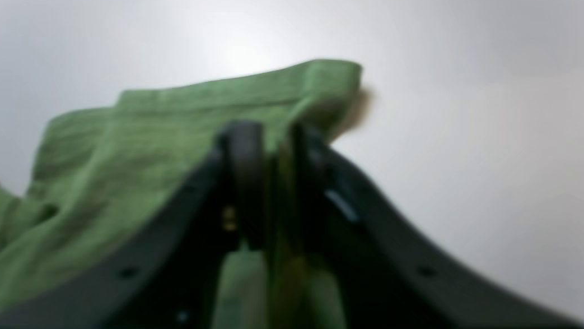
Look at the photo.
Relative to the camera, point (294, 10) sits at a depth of 0.12 m.
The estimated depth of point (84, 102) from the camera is 0.14 m.
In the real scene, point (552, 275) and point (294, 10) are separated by 0.12 m, point to point.
